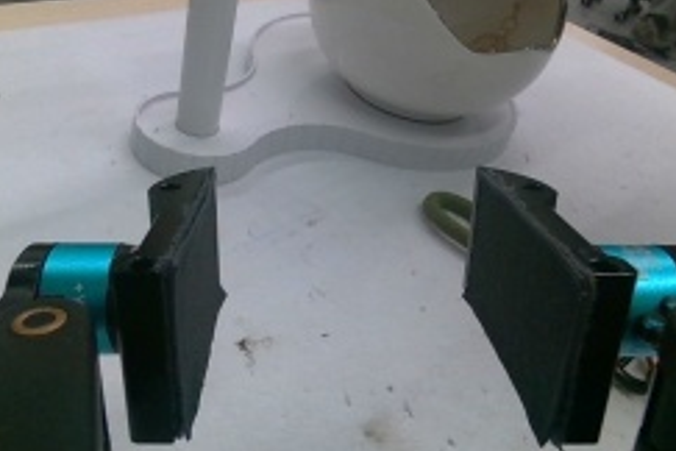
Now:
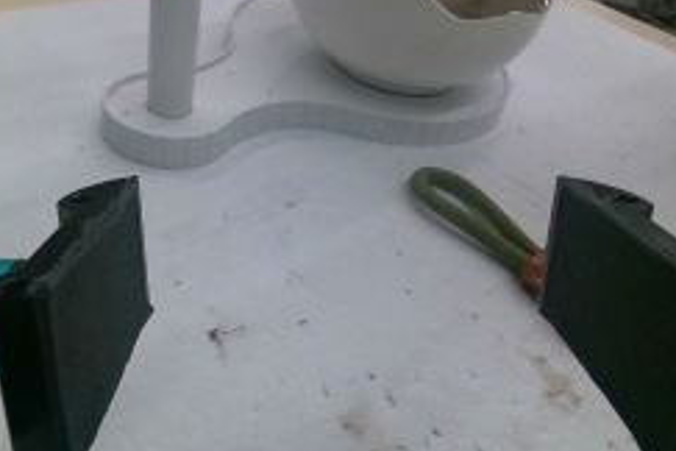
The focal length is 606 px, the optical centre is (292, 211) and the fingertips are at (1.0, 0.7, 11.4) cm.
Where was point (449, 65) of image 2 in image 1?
[460, 93]
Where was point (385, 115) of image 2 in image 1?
[399, 140]
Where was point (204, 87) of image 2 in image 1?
[229, 108]
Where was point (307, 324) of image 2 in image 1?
[329, 337]
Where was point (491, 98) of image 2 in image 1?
[498, 127]
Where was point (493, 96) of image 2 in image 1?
[501, 124]
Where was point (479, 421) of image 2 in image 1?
[491, 433]
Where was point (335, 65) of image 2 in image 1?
[351, 90]
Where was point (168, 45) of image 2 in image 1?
[201, 65]
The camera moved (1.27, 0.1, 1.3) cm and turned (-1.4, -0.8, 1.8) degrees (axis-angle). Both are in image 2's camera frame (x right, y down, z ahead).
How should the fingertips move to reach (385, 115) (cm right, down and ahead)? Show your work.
In image 1: (399, 140)
Lens distortion: small
With the camera's turn undone = (399, 140) rotated by (1.4, 0.8, -1.8) degrees = (406, 121)
Shift in x = 406 - 385 = 21 px
Pixels from centre = 406 - 292 = 114 px
Depth = (focal length * move right - pixels from centre * move ahead) / shift = (606 * 1.27 - 114 * 1.3) / 21 = (769.62 - 148.2) / 21 = 621.42 / 21 = 29.6 cm
Right of the camera = (x - centre x) * depth / focal length = (385 - 292) * 29.6 / 606 = 4.5 cm
Down from the camera = (y - centre y) * depth / focal length = (115 - 211) * 29.6 / 606 = -4.7 cm
Offset = (right, down, depth) - fingertips = (4.5, -4.7, 29.6) - (1.0, 0.7, 11.4) = (3.5, -5.4, 18.2) cm
Between the fingers? no
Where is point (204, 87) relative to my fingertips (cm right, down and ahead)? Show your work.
In image 1: (229, 108)
Lens distortion: small
With the camera's turn undone = (229, 108) rotated by (1.4, 0.8, -1.8) degrees = (234, 95)
Shift in x = 234 - 204 = 30 px
Pixels from centre = 234 - 292 = -58 px
Depth = (focal length * move right - pixels from centre * move ahead) / shift = (606 * 1.27 - (-58) * 1.3) / 30 = (769.62 - (-75.4)) / 30 = 845.02 / 30 = 28.2 cm
Right of the camera = (x - centre x) * depth / focal length = (204 - 292) * 28.2 / 606 = -4.1 cm
Down from the camera = (y - centre y) * depth / focal length = (87 - 211) * 28.2 / 606 = -5.8 cm
Offset = (right, down, depth) - fingertips = (-4.1, -5.8, 28.2) - (1.0, 0.7, 11.4) = (-5.1, -6.5, 16.8) cm
Between the fingers? no
